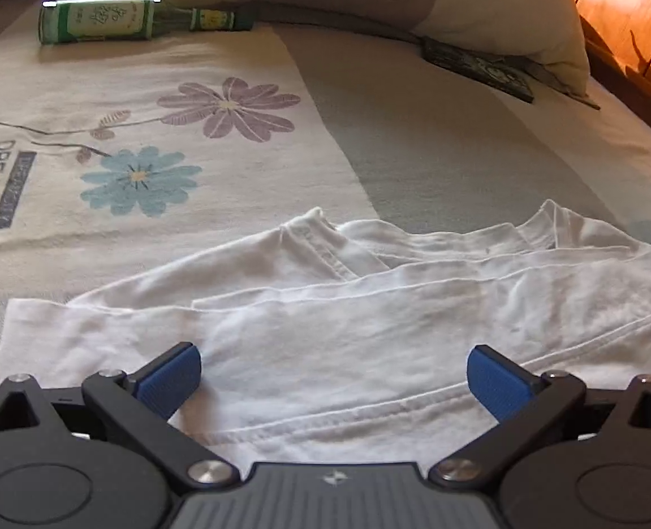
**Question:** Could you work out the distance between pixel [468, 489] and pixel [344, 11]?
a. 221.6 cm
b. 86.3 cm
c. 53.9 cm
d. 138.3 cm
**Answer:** c. 53.9 cm

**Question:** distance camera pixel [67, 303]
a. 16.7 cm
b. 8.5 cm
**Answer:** a. 16.7 cm

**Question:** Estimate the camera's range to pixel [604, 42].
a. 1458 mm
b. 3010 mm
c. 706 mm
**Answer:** c. 706 mm

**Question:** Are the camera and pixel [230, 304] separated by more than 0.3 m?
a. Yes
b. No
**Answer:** b. No

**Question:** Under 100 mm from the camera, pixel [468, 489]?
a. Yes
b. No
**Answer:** a. Yes

